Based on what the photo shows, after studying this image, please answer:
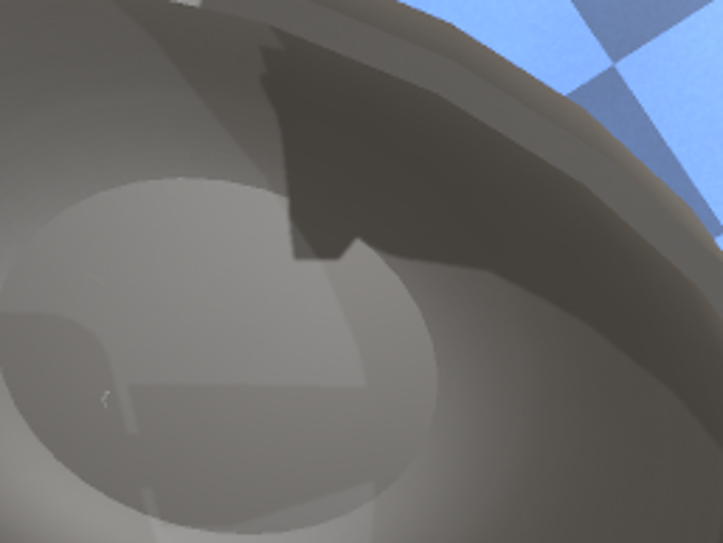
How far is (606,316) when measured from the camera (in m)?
0.155

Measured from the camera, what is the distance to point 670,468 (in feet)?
0.521

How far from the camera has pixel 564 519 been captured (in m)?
0.180

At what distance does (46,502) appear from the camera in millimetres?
201

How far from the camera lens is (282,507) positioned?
0.652 ft

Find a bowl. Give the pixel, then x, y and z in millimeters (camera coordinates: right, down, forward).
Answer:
[156,406], at (-32, 21, 190)

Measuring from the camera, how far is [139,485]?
19.9 cm
